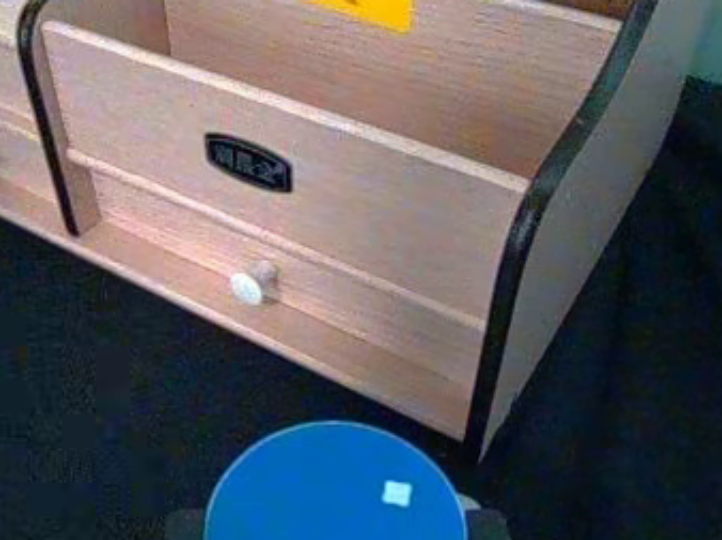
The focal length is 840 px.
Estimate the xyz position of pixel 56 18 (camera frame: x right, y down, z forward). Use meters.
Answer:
(-0.095, -0.079, 0.256)

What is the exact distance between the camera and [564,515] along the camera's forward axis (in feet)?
0.77

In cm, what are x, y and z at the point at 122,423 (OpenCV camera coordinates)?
(-7.4, 4.8, 25.5)

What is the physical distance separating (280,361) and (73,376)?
68 mm

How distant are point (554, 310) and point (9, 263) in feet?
0.64

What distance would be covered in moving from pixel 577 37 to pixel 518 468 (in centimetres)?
12.1

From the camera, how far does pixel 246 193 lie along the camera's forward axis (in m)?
0.25

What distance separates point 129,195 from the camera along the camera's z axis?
0.948 feet

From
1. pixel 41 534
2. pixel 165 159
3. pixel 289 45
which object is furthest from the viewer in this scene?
pixel 289 45

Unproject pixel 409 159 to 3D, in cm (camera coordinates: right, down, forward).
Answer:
(1.1, -2.7, 20.8)

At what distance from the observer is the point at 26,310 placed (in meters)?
0.29

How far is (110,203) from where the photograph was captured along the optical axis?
302mm

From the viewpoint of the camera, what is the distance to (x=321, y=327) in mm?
274

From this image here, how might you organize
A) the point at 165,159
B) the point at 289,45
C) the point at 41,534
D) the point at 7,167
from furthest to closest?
1. the point at 7,167
2. the point at 289,45
3. the point at 165,159
4. the point at 41,534

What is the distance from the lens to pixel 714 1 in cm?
39.7

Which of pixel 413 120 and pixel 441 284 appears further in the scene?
pixel 413 120

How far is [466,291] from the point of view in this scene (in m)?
0.23

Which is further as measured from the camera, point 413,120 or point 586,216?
point 413,120

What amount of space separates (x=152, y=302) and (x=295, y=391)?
6.5cm

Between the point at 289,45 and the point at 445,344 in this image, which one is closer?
the point at 445,344

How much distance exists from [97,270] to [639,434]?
0.630ft

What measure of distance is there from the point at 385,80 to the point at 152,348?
0.382 ft

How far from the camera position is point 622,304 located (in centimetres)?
29.4
